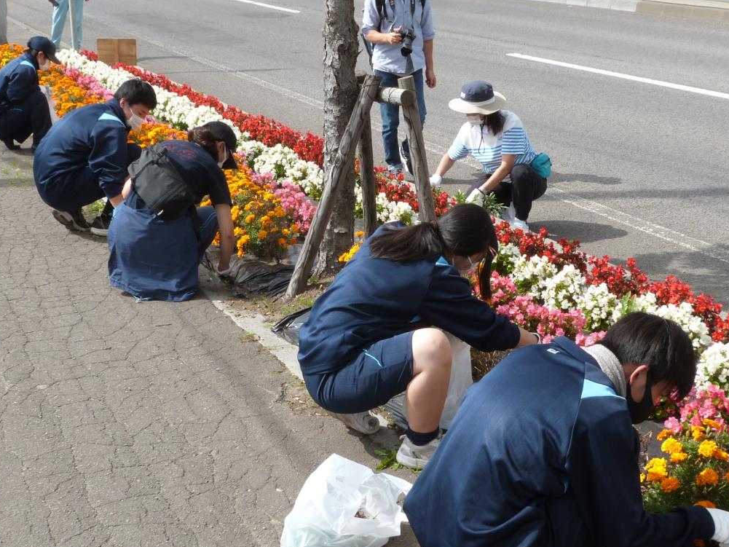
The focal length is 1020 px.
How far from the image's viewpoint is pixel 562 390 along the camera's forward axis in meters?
3.01

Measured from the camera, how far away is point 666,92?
40.4 ft

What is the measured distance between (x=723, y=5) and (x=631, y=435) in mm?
18029

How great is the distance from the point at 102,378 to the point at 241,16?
57.9 ft

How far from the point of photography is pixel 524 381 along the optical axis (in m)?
3.09

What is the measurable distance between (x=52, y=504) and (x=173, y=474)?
51cm

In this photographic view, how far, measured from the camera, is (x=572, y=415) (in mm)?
2975

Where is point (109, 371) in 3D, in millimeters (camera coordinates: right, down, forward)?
(-1332, 515, 5359)

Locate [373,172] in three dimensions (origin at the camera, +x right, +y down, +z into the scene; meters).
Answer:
(0.06, -0.60, 6.15)

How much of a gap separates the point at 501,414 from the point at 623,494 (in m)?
0.44

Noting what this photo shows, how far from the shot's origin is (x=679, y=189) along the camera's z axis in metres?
8.50

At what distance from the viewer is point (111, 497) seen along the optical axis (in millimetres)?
4167

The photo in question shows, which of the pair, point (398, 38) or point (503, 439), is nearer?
point (503, 439)

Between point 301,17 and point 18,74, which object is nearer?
point 18,74

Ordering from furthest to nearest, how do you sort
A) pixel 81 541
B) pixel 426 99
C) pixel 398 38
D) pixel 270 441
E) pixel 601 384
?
pixel 426 99 > pixel 398 38 > pixel 270 441 > pixel 81 541 > pixel 601 384

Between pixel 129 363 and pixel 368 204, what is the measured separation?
1.73m

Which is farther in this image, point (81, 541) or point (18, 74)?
point (18, 74)

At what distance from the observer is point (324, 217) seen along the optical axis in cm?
597

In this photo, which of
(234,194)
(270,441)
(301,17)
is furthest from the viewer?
(301,17)

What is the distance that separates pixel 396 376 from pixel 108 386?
1.80m

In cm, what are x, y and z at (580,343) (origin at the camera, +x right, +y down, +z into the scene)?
(104, 34, 487)

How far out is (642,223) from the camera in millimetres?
7671

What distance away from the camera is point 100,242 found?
757 cm
